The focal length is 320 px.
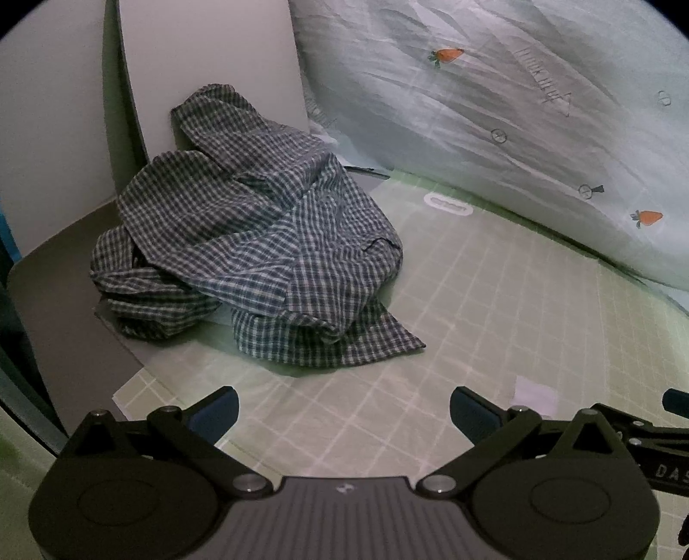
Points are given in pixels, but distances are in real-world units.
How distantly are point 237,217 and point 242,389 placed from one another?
19.5cm

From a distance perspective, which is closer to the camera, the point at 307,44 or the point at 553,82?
the point at 553,82

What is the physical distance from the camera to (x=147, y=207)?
357 mm

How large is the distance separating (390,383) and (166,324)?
23.7cm

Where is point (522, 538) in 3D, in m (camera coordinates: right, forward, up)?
(0.030, 0.037, -0.040)

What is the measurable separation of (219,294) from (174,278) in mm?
80

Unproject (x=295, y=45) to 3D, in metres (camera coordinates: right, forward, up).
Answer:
(-0.101, 0.504, 0.537)

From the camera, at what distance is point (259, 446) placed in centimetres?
25.2

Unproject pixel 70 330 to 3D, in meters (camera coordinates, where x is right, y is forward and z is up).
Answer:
(-0.367, 0.316, -0.036)

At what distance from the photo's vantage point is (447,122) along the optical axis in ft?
1.619

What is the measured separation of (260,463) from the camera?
0.242m

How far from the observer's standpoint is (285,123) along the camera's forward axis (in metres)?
0.563

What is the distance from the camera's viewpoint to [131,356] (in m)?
0.303

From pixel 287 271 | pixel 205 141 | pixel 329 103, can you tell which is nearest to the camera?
pixel 287 271

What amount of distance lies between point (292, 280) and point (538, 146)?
479 mm

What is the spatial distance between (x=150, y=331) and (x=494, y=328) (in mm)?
403

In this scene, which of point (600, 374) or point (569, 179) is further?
point (569, 179)

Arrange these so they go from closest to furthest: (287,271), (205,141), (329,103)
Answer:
(287,271)
(205,141)
(329,103)

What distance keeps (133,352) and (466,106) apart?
0.623 m

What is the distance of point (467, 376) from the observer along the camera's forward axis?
1.017 feet

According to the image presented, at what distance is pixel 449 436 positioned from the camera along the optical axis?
10.37 inches

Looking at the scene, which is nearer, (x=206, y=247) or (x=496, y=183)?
(x=206, y=247)

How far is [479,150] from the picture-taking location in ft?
1.627
